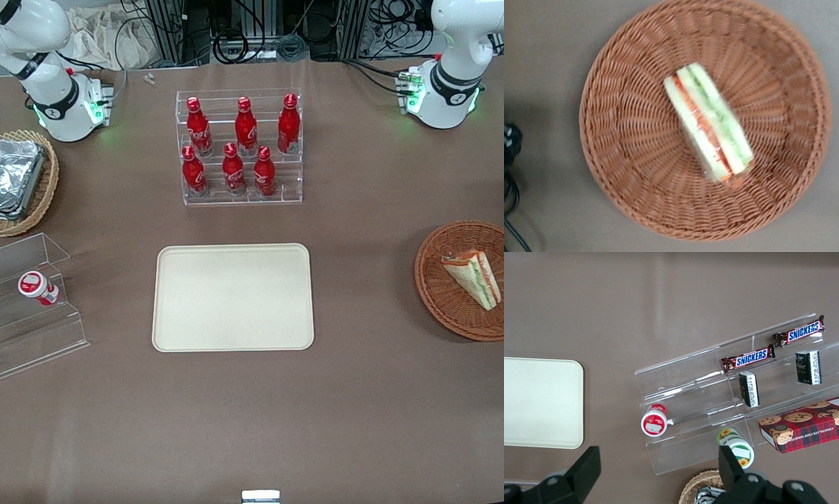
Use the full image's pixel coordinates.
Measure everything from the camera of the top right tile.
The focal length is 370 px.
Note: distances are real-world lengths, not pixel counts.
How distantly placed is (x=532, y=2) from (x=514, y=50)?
6.4 cm

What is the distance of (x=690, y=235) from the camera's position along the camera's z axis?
1.538 feet

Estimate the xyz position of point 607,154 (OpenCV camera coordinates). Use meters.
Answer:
(-0.082, 0.037, 0.471)

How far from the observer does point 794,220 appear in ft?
1.697

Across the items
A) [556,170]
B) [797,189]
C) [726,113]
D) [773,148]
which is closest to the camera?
[726,113]

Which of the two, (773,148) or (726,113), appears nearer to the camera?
(726,113)

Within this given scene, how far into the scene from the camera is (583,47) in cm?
48.5

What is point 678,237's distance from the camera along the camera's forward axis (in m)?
0.471

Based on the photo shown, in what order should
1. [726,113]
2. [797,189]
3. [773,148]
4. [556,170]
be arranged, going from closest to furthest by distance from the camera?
[726,113] < [797,189] < [773,148] < [556,170]

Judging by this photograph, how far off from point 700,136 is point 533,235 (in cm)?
31.7

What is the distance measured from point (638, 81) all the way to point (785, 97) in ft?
0.605

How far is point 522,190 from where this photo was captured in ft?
1.733

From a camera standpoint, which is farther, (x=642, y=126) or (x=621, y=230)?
(x=621, y=230)

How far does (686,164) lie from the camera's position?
493mm

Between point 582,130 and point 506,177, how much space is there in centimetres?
15.6

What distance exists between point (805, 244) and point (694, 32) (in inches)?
13.09

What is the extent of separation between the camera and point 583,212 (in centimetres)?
53.1

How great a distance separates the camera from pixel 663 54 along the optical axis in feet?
1.528

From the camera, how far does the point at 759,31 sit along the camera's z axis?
16.91 inches

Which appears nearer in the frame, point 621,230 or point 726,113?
point 726,113

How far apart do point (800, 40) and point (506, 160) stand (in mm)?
394

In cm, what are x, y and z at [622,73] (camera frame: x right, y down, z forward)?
(-6.0, -6.3, 46.8)

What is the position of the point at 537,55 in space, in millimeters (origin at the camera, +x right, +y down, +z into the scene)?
(-172, -89, 490)
